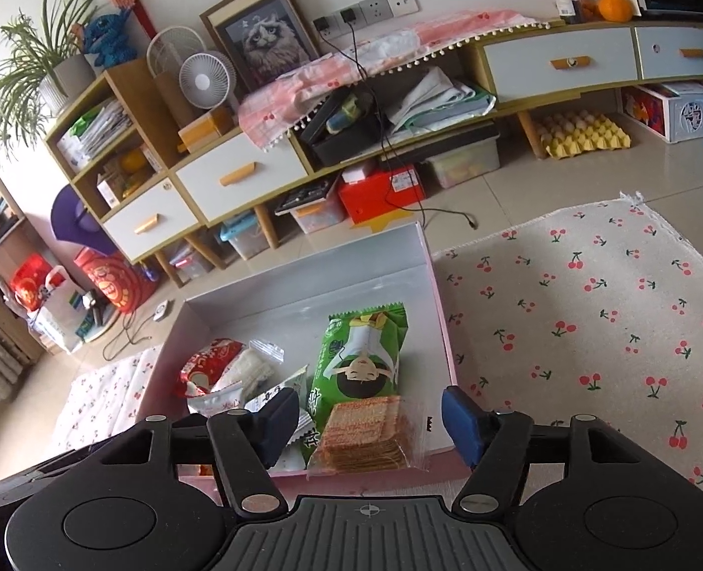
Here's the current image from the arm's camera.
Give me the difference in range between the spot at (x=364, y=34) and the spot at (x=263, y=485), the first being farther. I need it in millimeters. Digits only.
861
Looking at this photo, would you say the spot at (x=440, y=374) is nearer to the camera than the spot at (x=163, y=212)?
Yes.
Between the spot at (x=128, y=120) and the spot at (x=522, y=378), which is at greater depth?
spot at (x=128, y=120)
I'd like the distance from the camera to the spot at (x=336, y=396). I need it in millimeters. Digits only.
205
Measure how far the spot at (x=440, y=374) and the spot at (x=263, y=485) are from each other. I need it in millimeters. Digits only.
194
